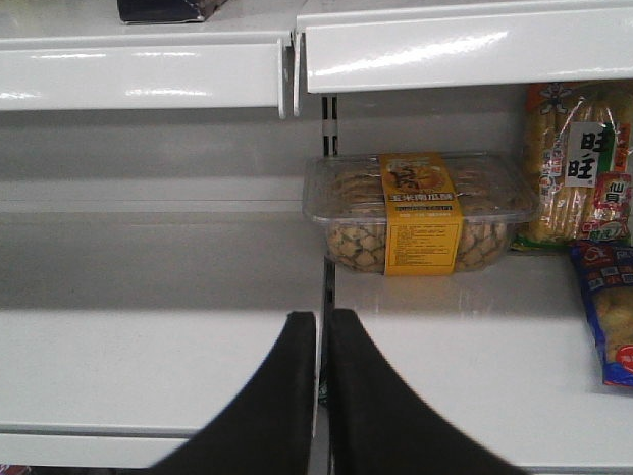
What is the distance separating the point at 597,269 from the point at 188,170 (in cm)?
48.9

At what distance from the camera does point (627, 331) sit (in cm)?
42.7

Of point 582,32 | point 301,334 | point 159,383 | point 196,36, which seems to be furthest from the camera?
point 159,383

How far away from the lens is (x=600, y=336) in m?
0.439

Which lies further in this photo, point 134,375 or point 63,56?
point 134,375

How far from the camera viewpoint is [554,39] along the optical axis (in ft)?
0.688

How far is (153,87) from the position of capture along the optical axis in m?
0.240

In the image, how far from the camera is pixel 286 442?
6.7cm

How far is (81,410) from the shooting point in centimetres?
42.9

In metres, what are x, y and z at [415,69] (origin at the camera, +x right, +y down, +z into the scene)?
(0.043, -0.073, 0.217)

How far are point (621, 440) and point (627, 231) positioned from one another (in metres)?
0.263

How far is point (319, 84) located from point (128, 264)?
45.3 centimetres

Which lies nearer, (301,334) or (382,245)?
(301,334)

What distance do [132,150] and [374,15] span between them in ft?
1.665

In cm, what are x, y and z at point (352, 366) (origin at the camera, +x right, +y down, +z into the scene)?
(0.6, 2.3, 9.0)

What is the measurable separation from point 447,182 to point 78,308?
413 millimetres

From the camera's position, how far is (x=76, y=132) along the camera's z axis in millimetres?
642

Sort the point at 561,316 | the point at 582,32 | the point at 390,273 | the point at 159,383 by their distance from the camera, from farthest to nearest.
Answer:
the point at 390,273 > the point at 561,316 > the point at 159,383 > the point at 582,32

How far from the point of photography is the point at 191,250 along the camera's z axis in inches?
24.52

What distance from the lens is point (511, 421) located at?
1.301ft

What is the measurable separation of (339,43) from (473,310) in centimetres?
35.9

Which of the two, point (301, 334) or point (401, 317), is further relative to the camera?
point (401, 317)

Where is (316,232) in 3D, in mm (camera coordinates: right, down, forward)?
(0, -6, 646)
